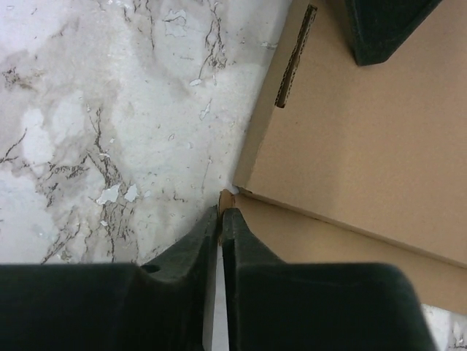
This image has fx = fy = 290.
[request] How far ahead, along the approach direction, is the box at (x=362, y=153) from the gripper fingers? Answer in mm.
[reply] Estimated 15 mm.
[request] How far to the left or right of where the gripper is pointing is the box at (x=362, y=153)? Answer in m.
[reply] 0.068 m right, more or less.
